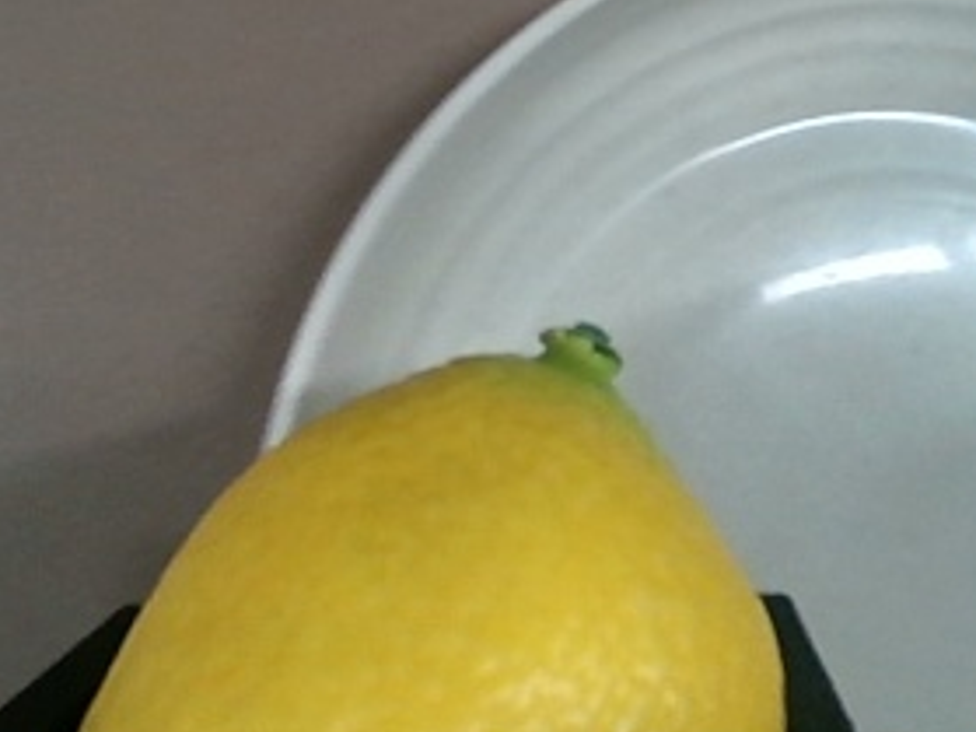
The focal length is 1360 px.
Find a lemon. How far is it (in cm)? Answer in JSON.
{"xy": [439, 684], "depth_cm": 10.5}
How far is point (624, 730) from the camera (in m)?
0.106
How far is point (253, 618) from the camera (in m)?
0.113
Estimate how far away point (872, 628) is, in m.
0.206
